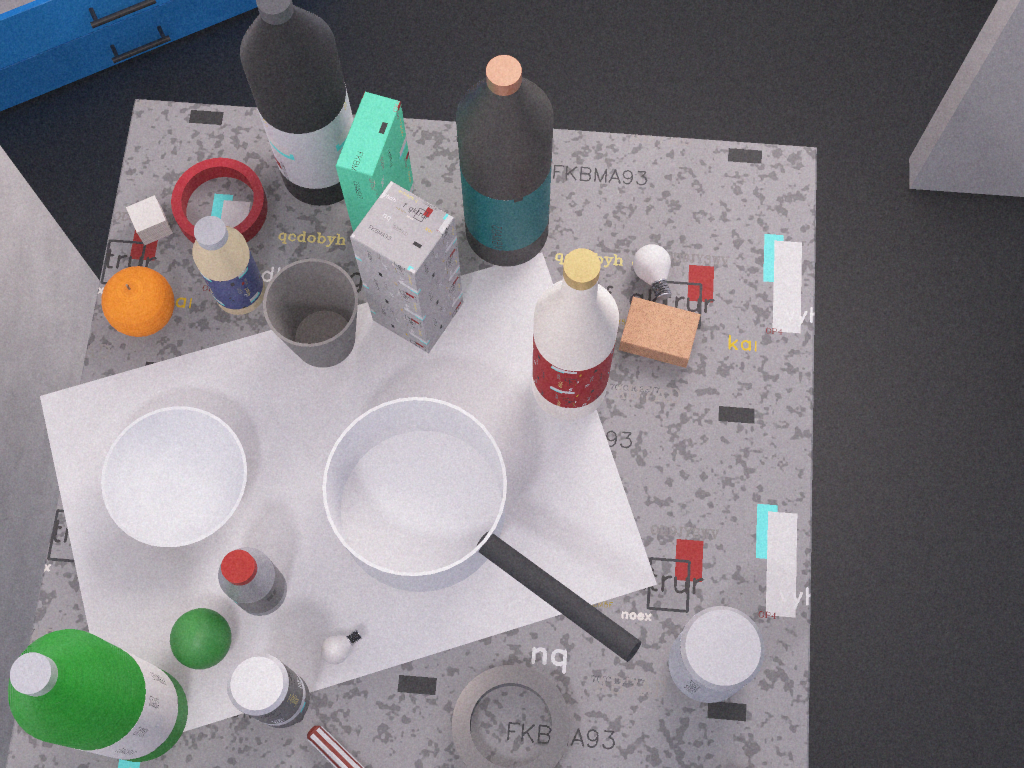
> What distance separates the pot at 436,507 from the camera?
1.36 meters.
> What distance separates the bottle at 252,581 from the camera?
1.24 meters.
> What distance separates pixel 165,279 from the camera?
1.40 meters.
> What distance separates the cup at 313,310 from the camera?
1.42 meters.
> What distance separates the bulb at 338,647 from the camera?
1.29 meters.
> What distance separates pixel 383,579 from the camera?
1.30 meters.
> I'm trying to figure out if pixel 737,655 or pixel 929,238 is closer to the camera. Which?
Pixel 737,655.
